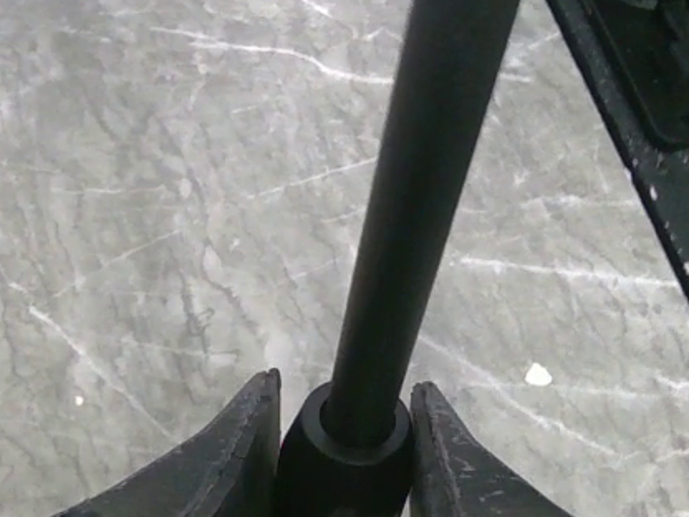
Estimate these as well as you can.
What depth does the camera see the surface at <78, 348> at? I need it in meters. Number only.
0.293
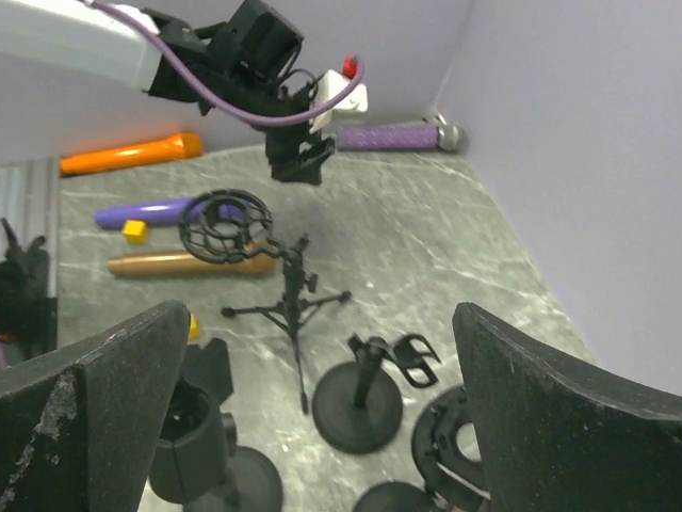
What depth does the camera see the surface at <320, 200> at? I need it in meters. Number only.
0.783
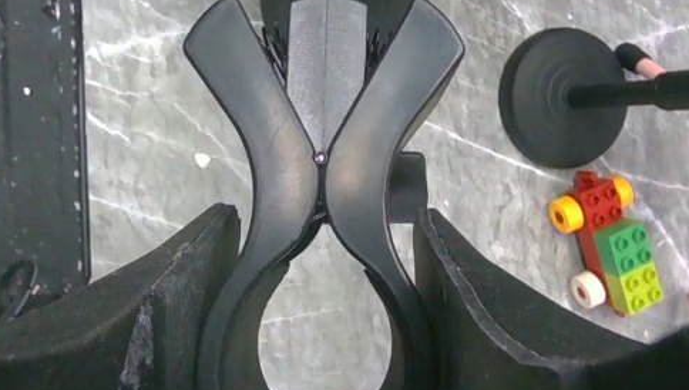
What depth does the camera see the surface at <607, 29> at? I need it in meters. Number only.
0.491
